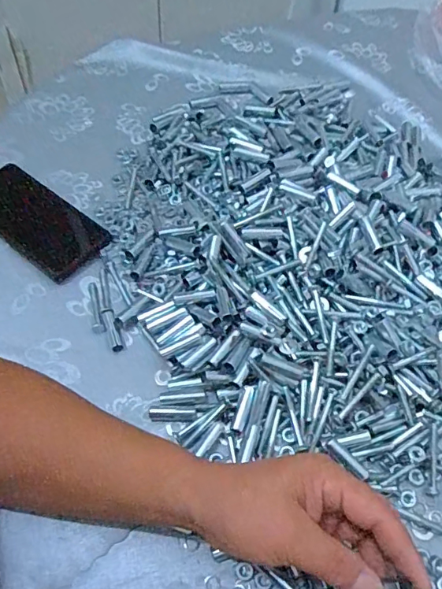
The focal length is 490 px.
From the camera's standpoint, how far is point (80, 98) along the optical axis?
639 mm

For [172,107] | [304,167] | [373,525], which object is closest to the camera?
[373,525]

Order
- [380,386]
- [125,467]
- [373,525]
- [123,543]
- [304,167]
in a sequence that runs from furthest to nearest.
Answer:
1. [304,167]
2. [380,386]
3. [123,543]
4. [125,467]
5. [373,525]

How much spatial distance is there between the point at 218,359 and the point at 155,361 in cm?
5.9

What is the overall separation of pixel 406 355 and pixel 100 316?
0.275 m

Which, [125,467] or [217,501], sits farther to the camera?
[125,467]

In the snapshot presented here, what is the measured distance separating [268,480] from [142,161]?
409mm

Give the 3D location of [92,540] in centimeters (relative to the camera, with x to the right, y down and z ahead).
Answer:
(-9.7, 18.7, 35.1)

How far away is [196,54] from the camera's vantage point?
0.702 m

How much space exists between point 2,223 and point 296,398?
35.0cm

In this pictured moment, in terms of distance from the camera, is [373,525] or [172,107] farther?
[172,107]

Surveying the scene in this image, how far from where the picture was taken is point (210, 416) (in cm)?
39.9

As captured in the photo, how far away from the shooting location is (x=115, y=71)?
2.227ft

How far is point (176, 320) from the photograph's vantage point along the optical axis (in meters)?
0.451

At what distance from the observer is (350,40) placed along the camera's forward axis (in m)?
0.752

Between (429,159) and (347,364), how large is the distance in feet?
1.016

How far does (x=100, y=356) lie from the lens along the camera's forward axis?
1.457 feet

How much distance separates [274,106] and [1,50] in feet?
3.110

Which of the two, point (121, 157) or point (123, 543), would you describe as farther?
point (121, 157)

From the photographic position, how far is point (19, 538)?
350 millimetres

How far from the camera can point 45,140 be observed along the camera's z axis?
60.2 cm

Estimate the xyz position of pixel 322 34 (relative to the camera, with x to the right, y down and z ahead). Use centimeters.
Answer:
(14.6, -37.4, 76.3)

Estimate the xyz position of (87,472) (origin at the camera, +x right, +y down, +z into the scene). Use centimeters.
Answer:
(-9.1, 12.0, 31.8)
